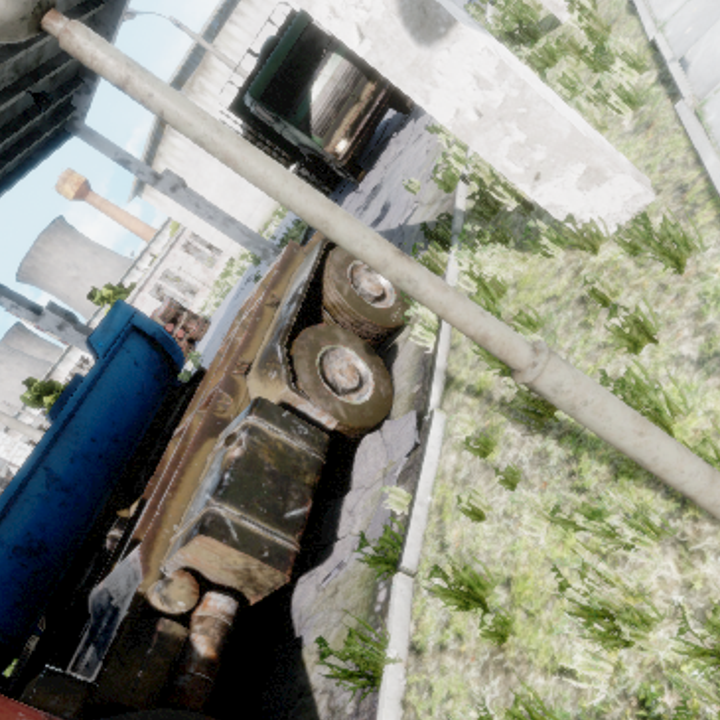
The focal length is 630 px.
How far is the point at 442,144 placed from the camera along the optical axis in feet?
38.2

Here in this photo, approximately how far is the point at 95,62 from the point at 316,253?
5.62m

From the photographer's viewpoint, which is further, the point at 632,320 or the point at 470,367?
the point at 470,367

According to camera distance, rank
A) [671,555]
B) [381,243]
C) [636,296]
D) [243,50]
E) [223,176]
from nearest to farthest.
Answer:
[381,243]
[671,555]
[636,296]
[243,50]
[223,176]

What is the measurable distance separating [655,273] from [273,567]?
3.45 metres

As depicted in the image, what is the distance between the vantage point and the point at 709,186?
415 centimetres

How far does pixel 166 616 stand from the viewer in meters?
4.91

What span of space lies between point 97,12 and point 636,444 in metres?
19.9

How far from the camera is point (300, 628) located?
584cm

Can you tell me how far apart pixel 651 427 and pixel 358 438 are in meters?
4.53

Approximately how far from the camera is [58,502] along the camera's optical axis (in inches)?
370

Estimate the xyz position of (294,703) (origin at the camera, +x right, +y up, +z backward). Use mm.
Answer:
(-516, -2795, -5194)

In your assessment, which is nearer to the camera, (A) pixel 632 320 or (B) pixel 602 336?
(A) pixel 632 320

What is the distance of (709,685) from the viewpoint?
2449 millimetres

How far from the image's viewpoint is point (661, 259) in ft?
12.4

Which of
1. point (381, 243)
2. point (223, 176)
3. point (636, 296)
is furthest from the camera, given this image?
point (223, 176)

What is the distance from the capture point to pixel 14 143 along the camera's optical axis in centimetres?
1766

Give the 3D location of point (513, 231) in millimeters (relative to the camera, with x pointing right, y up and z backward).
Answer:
(1642, 1358, -6590)

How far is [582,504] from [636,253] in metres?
2.08

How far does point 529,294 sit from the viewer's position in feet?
18.1

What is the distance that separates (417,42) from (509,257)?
2.31 meters

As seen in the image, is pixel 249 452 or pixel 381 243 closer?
pixel 381 243

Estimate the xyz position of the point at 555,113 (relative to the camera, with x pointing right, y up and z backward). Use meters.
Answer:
(1.38, 1.73, -4.35)
